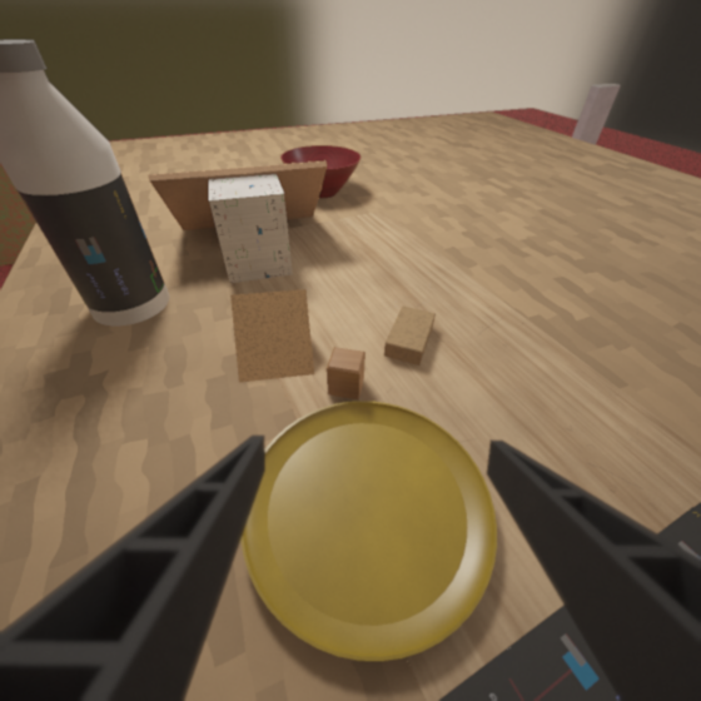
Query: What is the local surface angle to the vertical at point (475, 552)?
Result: 65 deg
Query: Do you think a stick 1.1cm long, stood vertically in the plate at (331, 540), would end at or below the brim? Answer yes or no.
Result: No
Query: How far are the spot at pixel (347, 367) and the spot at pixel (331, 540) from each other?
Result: 10.3cm
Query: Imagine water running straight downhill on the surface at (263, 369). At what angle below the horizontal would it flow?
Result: 46 deg
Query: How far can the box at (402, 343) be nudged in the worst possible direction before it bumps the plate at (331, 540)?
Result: 5.2cm
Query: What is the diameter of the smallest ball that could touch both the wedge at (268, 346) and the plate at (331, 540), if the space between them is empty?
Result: 4.1cm
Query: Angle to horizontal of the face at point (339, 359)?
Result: 1 deg
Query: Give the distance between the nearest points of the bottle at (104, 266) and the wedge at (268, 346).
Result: 9.4cm
